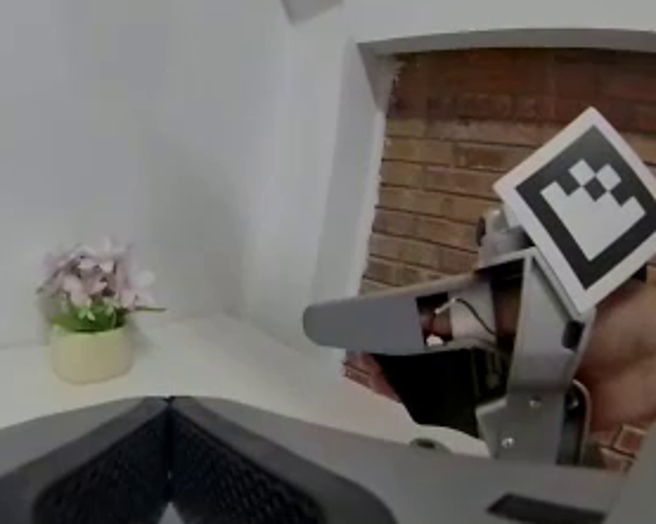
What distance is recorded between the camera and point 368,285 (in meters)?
1.037

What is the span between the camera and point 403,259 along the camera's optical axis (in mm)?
988

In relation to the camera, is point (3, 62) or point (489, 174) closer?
point (3, 62)

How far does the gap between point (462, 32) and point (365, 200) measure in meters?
0.469

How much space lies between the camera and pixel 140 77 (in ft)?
1.685

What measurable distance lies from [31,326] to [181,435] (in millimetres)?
554

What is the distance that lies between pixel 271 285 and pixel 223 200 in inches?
10.48

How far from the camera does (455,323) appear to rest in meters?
0.186

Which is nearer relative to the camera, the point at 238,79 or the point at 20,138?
the point at 20,138

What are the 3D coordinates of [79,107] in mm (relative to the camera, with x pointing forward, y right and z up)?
(429, -374, 246)

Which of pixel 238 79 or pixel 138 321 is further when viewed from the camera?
pixel 238 79

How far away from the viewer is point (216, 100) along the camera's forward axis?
679 mm

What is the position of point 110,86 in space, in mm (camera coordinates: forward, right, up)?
(466, -341, 296)

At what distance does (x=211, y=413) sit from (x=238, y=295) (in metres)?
0.807

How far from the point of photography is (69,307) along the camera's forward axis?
405 millimetres

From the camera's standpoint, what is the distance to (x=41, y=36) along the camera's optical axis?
343 mm

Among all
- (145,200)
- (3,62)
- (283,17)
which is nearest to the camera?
(3,62)

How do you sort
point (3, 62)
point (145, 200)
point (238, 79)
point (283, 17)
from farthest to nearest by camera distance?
point (283, 17) > point (238, 79) > point (145, 200) > point (3, 62)

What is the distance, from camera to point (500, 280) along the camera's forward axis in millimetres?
176

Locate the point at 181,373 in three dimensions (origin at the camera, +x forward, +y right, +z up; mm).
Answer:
(546, -227, -190)

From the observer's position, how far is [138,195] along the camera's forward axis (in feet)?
1.868

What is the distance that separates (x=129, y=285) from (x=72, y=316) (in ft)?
0.316

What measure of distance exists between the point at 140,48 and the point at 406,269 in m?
0.809
